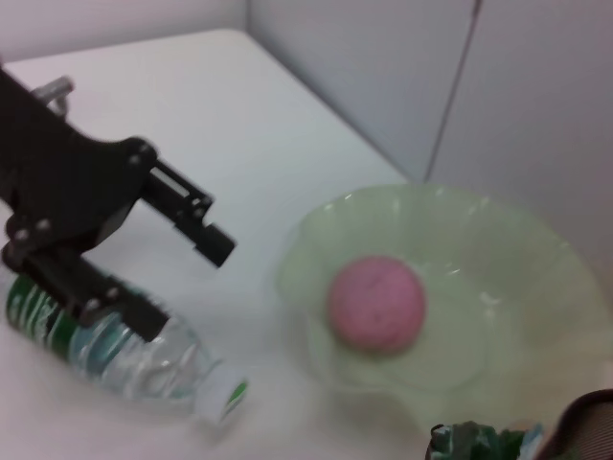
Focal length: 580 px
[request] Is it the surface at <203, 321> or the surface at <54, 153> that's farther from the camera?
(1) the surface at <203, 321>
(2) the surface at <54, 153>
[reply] (1) the surface at <203, 321>
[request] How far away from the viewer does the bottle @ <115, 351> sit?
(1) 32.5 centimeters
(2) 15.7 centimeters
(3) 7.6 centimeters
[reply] (1) 32.5 centimeters
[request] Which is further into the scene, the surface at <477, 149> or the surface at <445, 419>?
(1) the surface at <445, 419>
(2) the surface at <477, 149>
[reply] (2) the surface at <477, 149>
